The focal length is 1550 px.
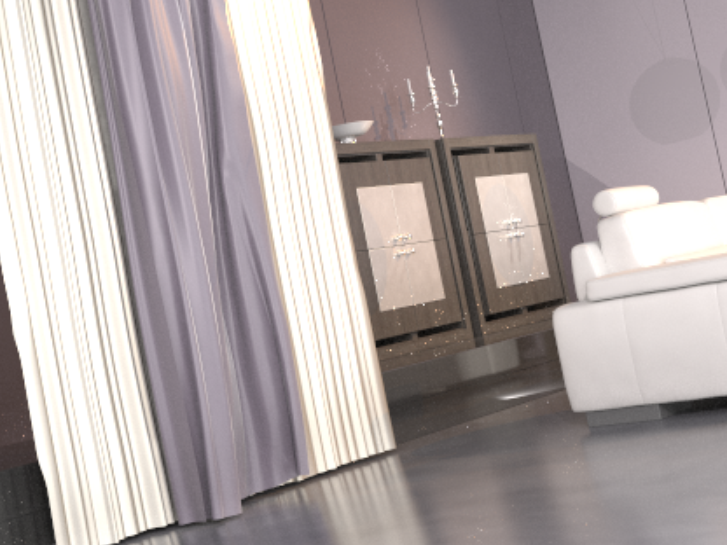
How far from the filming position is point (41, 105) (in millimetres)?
4864

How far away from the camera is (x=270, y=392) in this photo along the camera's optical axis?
5.40 m

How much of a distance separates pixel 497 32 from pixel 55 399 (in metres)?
5.90

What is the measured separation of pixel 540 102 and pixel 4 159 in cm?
608

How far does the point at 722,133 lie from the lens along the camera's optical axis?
986 centimetres

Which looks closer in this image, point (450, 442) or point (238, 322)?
point (238, 322)

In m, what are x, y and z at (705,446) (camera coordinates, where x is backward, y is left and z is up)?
(-4.81, -1.00, -0.51)

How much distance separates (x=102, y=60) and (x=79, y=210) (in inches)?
19.6

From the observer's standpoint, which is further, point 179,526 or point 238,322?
point 238,322

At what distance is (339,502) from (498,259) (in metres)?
3.86

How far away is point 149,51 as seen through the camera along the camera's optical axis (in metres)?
5.08

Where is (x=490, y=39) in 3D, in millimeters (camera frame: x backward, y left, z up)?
(-9898, -793, 1478)

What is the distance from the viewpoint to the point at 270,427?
17.7ft

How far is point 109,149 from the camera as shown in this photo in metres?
5.10

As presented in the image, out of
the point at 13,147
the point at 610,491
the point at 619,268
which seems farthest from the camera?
the point at 619,268

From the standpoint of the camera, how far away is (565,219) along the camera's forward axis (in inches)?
406

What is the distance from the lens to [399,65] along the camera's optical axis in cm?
895

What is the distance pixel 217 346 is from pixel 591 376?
1501 mm

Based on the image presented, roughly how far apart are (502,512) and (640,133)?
631cm

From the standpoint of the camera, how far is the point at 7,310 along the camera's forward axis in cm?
615

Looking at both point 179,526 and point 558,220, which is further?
point 558,220

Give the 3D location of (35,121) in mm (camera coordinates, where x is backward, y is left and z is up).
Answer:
(-4827, 1039, 479)

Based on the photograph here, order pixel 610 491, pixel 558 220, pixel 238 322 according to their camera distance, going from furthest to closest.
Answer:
1. pixel 558 220
2. pixel 238 322
3. pixel 610 491
